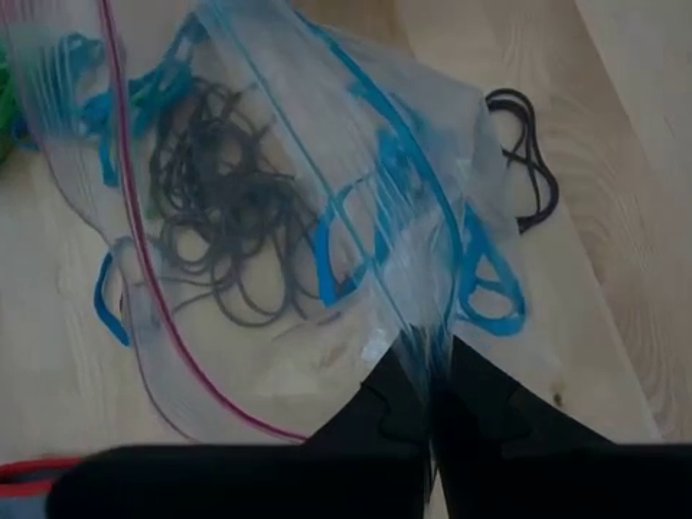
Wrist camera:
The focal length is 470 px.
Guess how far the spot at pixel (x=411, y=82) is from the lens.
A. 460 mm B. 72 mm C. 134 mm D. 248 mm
D.

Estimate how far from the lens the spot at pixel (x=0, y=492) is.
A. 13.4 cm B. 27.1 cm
B.

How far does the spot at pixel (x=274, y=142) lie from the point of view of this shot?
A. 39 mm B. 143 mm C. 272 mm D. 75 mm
C.

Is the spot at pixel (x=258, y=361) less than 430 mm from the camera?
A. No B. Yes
B.

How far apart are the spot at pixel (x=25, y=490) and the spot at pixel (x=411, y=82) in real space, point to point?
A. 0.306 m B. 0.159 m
A.

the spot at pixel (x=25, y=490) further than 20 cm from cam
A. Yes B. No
A.

